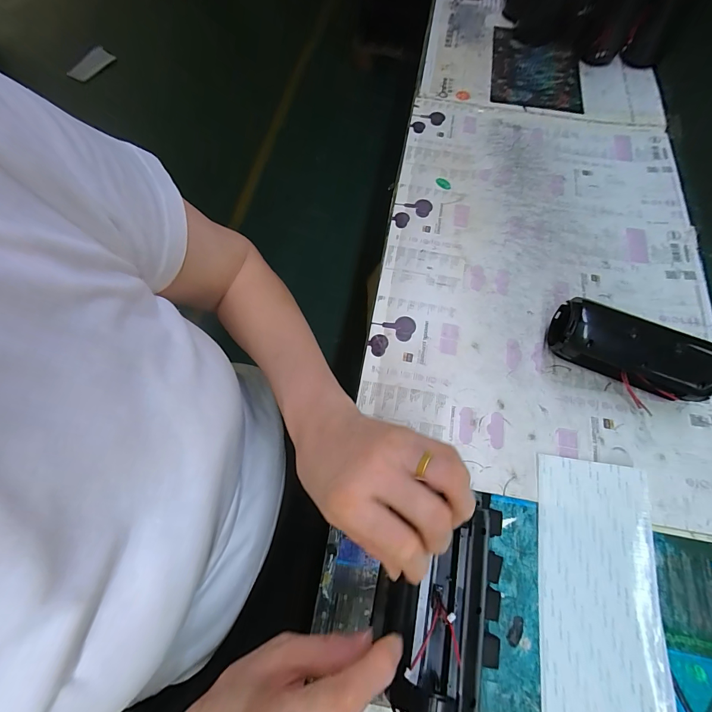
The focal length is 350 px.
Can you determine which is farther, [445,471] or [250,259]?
[250,259]

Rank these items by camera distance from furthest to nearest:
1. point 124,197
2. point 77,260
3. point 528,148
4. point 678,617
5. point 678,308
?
point 528,148 > point 678,308 > point 678,617 > point 124,197 > point 77,260

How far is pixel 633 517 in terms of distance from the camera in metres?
0.305

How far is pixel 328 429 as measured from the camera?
269 millimetres

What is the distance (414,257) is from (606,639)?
40.2cm

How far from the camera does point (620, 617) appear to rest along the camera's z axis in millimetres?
285

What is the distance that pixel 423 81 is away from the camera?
537 millimetres

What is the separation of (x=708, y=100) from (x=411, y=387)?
2.687 ft

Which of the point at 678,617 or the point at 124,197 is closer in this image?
the point at 124,197

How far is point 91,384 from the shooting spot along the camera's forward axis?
0.631ft

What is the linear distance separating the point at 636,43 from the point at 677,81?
0.139 m

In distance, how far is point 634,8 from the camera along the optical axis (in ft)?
1.618

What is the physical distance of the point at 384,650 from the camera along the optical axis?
0.212m

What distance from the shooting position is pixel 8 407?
16.0 centimetres

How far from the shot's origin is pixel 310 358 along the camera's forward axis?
0.328 metres

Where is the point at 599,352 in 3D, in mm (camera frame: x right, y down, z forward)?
(234, -4, 326)

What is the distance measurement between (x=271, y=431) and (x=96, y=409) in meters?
0.212

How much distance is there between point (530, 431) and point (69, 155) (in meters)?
0.406

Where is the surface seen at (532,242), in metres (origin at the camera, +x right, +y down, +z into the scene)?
(0.224, -0.143, 0.431)

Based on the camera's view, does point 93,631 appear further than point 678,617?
No

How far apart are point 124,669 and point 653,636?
38.4 centimetres

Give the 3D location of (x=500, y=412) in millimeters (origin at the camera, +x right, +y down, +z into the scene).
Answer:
(149, 58, 353)

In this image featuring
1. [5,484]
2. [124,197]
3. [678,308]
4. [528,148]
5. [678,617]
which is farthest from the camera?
[528,148]
